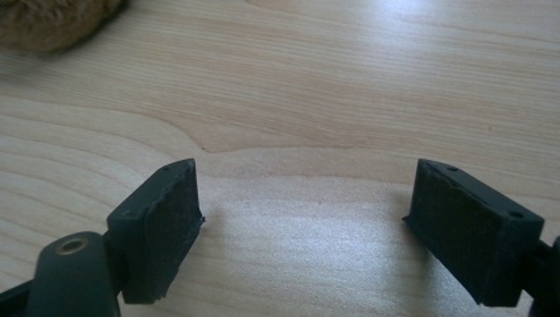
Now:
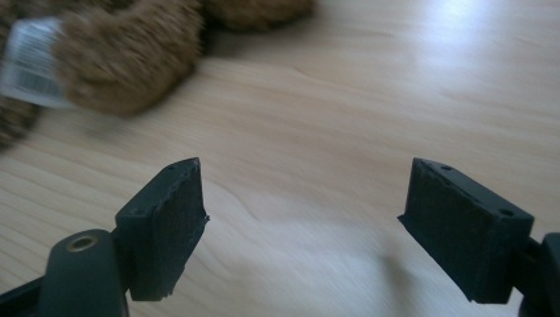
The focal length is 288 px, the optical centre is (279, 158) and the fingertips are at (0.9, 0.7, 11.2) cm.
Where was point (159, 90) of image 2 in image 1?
[87, 26]
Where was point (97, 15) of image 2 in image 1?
out of view
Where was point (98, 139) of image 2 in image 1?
[13, 83]
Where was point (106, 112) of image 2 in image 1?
[21, 53]
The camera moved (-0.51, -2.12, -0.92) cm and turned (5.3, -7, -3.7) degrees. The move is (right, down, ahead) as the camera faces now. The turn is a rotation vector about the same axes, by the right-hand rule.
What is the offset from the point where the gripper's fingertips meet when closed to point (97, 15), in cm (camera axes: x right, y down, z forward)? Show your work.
Same point in image 1: out of view, so can't triangulate
Depth ≈ 15.6 cm
Right of the camera ≈ -10.0 cm
Down from the camera ≈ -7.8 cm
From the fingertips = (right, down, depth) - fingertips = (-10.0, -7.8, 15.6) - (0.9, 0.7, 11.2) = (-10.9, -8.5, 4.4) cm
Between the fingers? no
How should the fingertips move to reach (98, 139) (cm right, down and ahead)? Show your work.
Same point in image 1: (13, 83)
Lens distortion: small
Corrected for the turn = (13, 83) rotated by (-5.3, 7, 3.7) degrees = (80, 103)
Disparity in y = 103 - 139 = -36 px
Pixels from centre = 103 - 158 = -55 px
Depth = (focal length * move down - pixels from centre * move ahead) / disparity = (288 * (-2.12) - (-55) * (-0.92)) / (-36) = (-610.56 - 50.6) / (-36) = -661.16 / (-36) = 18.4 cm
Right of the camera = (x - centre x) * depth / focal length = (98 - 279) * 18.4 / 288 = -11.6 cm
Down from the camera = (y - centre y) * depth / focal length = (139 - 158) * 18.4 / 288 = -1.2 cm
From the fingertips = (right, down, depth) - fingertips = (-11.6, -1.2, 18.4) - (0.9, 0.7, 11.2) = (-12.5, -1.9, 7.2) cm
Between the fingers? no
